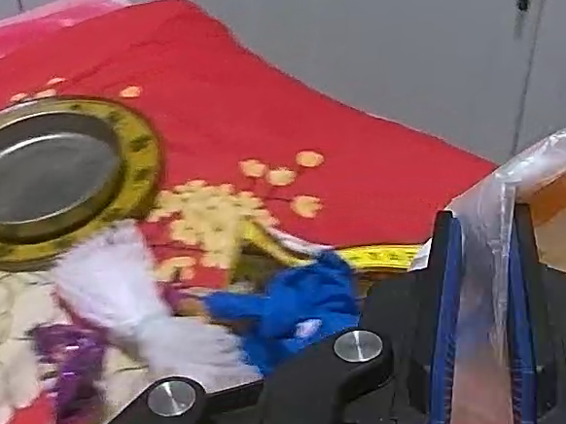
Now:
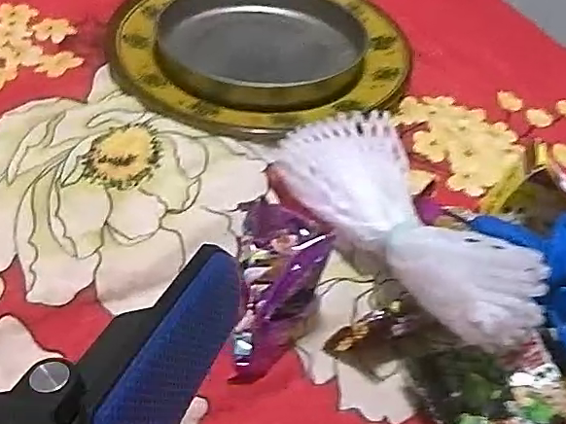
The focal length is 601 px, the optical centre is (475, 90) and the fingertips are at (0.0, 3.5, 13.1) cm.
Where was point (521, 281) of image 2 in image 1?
[217, 352]
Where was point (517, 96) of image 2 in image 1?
[260, 161]
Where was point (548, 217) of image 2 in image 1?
[266, 279]
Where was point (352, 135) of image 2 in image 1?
[106, 248]
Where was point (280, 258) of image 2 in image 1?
[56, 369]
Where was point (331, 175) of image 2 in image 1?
[93, 288]
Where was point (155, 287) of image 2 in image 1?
out of view
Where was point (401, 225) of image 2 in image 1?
[147, 318]
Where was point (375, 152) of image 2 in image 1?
[126, 257]
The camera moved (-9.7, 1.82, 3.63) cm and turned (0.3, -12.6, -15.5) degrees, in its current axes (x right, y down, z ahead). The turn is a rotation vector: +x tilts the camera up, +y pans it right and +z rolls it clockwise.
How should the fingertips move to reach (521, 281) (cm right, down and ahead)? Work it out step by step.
Same point in image 1: (217, 352)
Lens distortion: too large to triangulate
Depth by eye ~ 19.5 cm
Right of the camera ~ 1.6 cm
Down from the camera ~ 6.5 cm
Offset = (right, down, depth) - fingertips = (1.6, 6.5, 19.5) - (0.0, 3.5, 13.1) = (1.6, 3.0, 6.4) cm
Between the fingers? no
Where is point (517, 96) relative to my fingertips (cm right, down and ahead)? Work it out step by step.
Same point in image 1: (260, 161)
Lens distortion: too large to triangulate
Depth by eye ~ 39.6 cm
Right of the camera = (x - centre x) * depth / focal length = (517 - 475) * 39.6 / 601 = 2.8 cm
Down from the camera = (y - centre y) * depth / focal length = (96 - 90) * 39.6 / 601 = 0.4 cm
Offset = (right, down, depth) - fingertips = (2.8, 0.4, 39.6) - (0.0, 3.5, 13.1) = (2.8, -3.1, 26.5) cm
Between the fingers? no
